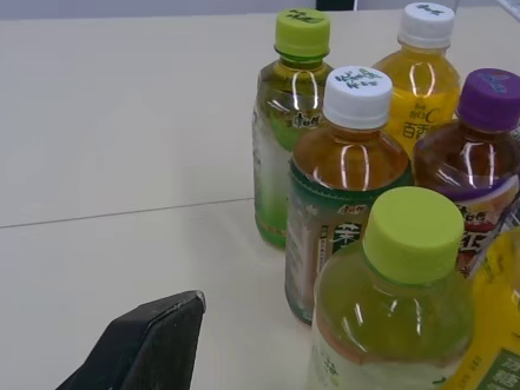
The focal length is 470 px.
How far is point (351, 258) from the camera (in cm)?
16.4
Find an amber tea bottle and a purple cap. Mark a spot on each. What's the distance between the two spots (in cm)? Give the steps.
Amber tea bottle: at (347, 160), depth ≈ 21.0 cm
Purple cap: at (493, 96), depth ≈ 20.1 cm
Gap across the image ≈ 6.9 cm
Depth gap = 21.0 - 20.1 = 0.9 cm
Total distance = √(gap across the image² + depth gap²) = √(6.9² + 0.9²) = 7.0 cm
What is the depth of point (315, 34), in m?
0.241
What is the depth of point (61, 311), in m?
0.283
